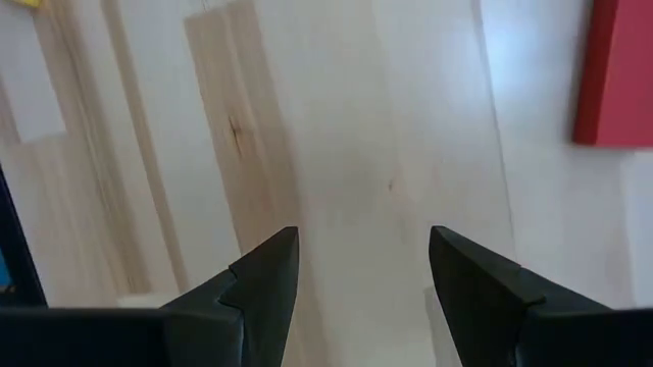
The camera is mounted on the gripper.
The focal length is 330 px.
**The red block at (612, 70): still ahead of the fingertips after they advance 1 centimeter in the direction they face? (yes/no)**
yes

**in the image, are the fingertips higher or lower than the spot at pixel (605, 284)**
higher

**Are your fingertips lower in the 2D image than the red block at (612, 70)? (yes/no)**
yes

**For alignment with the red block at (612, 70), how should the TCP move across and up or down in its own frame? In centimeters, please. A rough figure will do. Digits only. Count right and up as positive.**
(9, 5)

